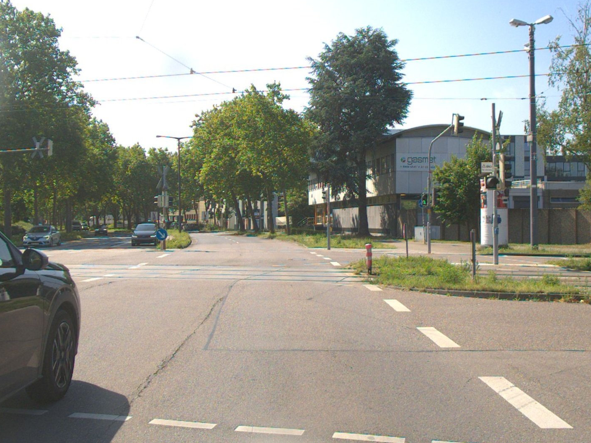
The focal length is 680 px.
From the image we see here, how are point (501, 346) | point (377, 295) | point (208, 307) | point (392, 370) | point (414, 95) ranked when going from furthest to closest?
point (414, 95) > point (377, 295) > point (208, 307) > point (501, 346) > point (392, 370)

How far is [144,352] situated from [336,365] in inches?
87.2

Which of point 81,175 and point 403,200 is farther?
point 81,175

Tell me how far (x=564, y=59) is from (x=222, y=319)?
36089mm

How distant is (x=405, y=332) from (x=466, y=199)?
128ft

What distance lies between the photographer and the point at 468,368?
705cm

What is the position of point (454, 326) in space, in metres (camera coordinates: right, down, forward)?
(2.29, 1.44, 9.75)

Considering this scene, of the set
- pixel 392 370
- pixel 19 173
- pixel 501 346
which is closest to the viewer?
pixel 392 370

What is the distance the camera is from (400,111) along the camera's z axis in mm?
57643

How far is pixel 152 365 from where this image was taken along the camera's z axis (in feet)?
23.4

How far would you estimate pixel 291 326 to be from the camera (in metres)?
9.60

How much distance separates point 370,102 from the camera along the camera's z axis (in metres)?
57.7

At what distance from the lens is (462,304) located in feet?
39.2

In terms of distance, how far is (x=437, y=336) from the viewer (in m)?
8.88

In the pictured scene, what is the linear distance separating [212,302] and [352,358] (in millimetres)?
5138

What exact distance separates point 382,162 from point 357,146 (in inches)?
281

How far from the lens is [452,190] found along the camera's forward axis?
48701 mm

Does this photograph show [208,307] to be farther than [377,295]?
No

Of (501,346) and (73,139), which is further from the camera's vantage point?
(73,139)

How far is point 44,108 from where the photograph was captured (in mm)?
58546

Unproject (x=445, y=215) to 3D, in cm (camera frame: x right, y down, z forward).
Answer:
(1099, -40, 4944)

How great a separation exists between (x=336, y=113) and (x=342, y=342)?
2124 inches

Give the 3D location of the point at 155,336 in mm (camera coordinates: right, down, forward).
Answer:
(-1817, 1424, 8782)
